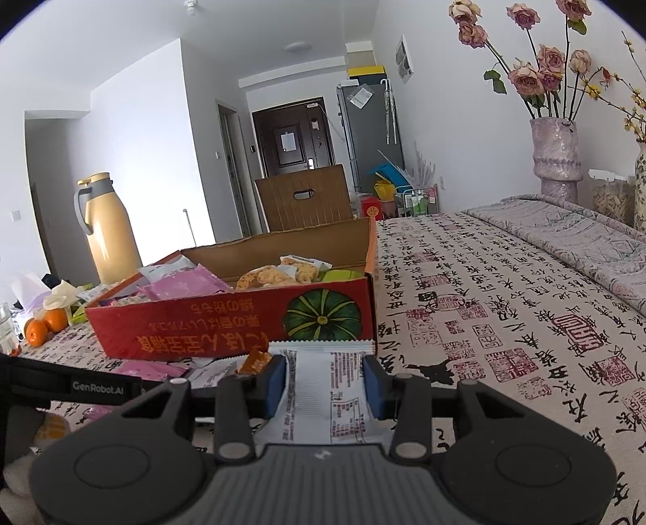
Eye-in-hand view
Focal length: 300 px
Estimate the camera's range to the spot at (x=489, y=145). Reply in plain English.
The distance between the lens and the spot at (x=489, y=145) is 102.2 centimeters.
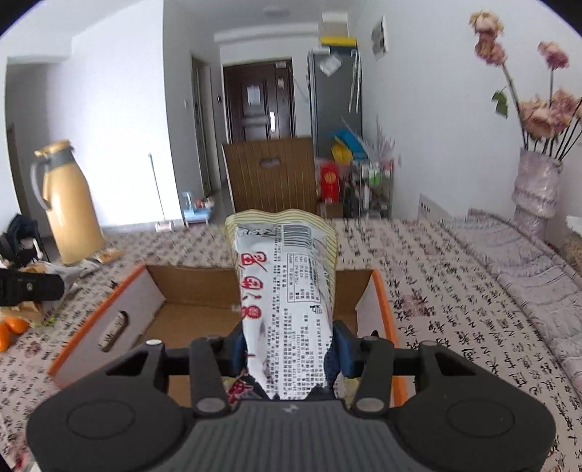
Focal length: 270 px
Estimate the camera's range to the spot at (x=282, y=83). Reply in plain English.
The distance between the lens and the spot at (x=282, y=83) is 383.0 centimeters.
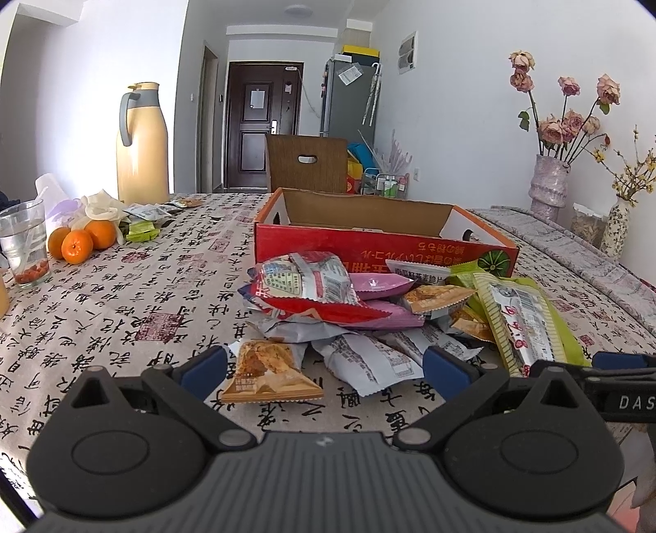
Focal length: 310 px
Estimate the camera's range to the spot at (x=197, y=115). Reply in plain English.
The distance between the lens and the spot at (x=197, y=115) is 295.3 centimeters.
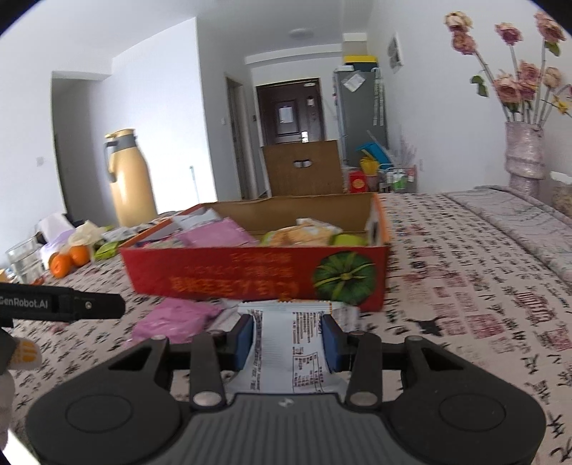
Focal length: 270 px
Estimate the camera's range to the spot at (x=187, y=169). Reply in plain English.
The distance between the lens and the spot at (x=187, y=169) is 275.9 centimeters.
